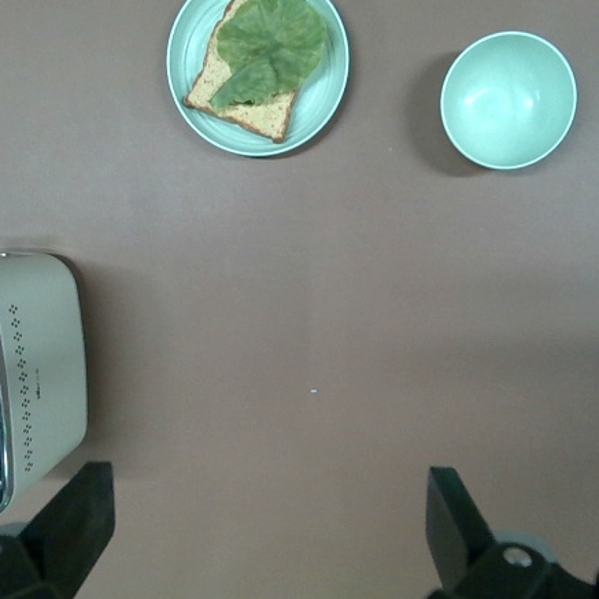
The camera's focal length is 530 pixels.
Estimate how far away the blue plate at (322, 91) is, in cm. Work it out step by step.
Actual size ≈ 19.8 cm
Edge pixels: (167, 60), (348, 60)
Size in the image = 348 - 167 = 181 px
Distance = focal length · actual size / size in the image = 530 · 19.8 / 181 = 58.0 cm
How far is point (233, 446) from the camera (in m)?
0.655
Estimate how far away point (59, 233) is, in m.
0.632
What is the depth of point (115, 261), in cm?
63.3
